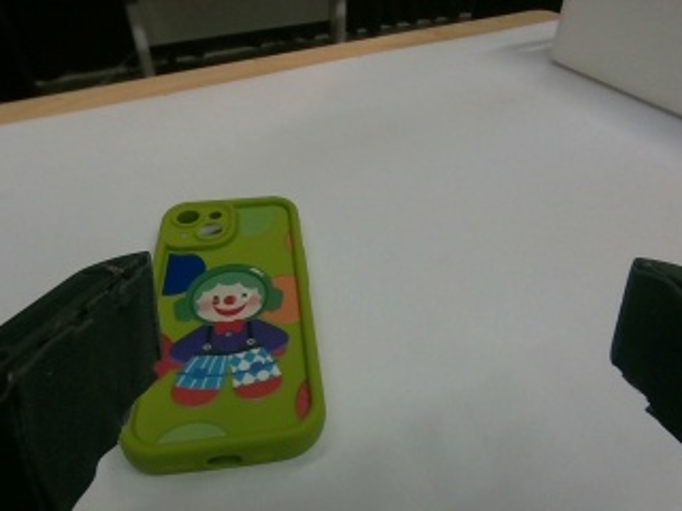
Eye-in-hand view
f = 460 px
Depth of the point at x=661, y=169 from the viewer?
32.9 cm
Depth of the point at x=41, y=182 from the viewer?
30.0 cm
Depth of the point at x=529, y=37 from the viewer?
54.0 cm
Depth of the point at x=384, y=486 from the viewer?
16.4 cm
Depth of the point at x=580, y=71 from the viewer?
45.0 cm
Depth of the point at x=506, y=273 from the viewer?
24.6 cm
